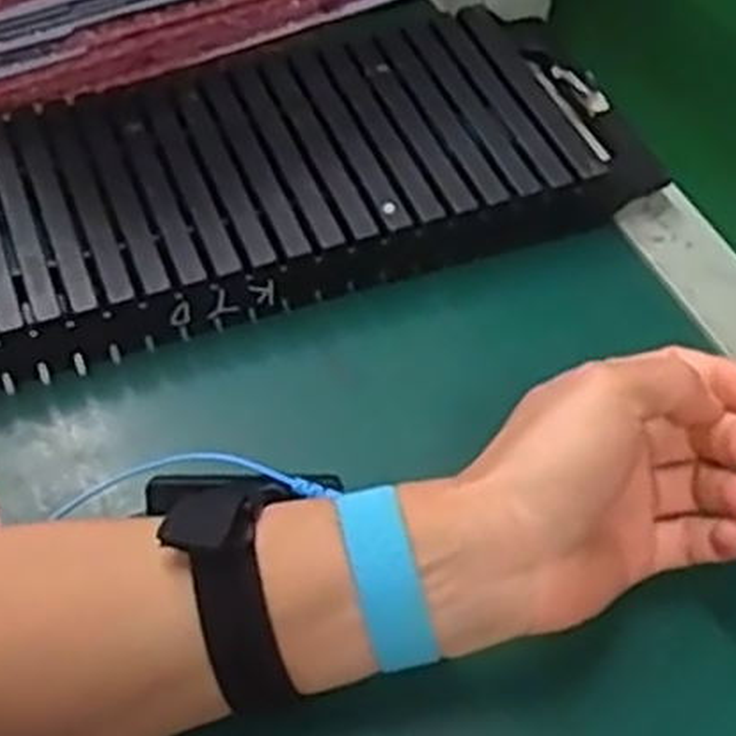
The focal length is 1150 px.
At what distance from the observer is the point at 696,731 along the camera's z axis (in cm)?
39.0

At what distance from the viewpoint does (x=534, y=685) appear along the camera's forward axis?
0.393 m

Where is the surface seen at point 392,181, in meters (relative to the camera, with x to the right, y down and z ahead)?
(0.010, -0.081, 0.507)

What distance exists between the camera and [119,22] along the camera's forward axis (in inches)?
22.52

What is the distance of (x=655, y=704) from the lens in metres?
0.394

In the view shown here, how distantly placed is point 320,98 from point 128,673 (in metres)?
0.302

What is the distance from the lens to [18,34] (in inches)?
21.56

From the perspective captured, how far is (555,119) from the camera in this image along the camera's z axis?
0.549m

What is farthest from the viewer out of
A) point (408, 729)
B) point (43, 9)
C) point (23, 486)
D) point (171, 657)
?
point (43, 9)

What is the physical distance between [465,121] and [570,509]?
0.245 m

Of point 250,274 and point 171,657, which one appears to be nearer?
point 171,657

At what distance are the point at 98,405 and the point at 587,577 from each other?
0.218 m

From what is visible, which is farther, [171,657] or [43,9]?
[43,9]

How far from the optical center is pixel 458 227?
504 millimetres

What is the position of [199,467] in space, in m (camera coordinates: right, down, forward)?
(-0.060, 0.035, 0.405)

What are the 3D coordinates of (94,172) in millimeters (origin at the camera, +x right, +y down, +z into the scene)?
(-122, -87, 508)

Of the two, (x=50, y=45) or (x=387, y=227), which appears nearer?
(x=387, y=227)

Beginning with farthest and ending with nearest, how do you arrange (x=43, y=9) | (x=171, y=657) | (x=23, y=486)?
(x=43, y=9) > (x=23, y=486) > (x=171, y=657)

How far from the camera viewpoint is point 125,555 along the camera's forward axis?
35.2 centimetres

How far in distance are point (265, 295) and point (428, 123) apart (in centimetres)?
11.9

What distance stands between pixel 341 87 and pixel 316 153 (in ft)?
0.159

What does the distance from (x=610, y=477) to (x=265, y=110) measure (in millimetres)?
272

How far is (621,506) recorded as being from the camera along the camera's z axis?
39.7cm
